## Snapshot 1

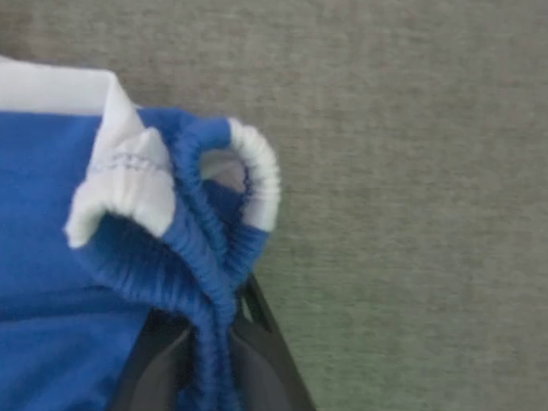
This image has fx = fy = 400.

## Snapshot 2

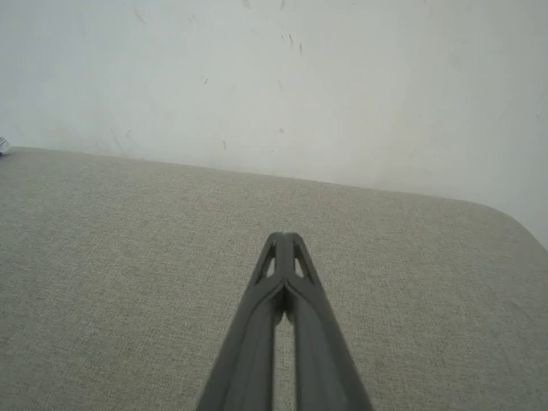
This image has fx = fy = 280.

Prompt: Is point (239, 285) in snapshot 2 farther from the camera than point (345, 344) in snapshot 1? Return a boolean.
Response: True

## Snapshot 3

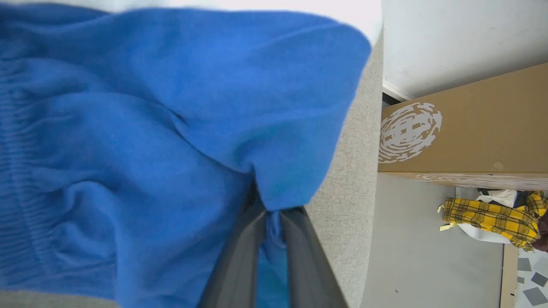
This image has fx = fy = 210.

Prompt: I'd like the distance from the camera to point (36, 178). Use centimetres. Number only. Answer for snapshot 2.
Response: 43.0

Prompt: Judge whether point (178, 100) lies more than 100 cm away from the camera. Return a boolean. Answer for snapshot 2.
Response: False

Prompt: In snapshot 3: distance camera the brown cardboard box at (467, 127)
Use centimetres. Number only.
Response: 52.2

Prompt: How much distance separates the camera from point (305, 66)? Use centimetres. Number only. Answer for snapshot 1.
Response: 10.6

